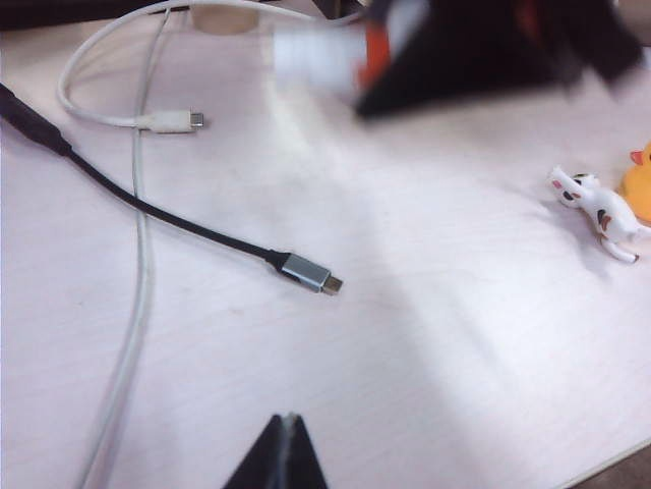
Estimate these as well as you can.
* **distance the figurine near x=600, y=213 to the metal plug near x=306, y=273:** 0.15 m
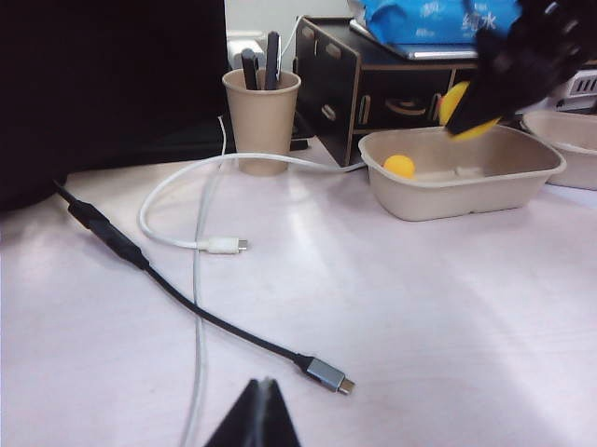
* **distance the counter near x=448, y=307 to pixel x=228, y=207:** 0.21 m
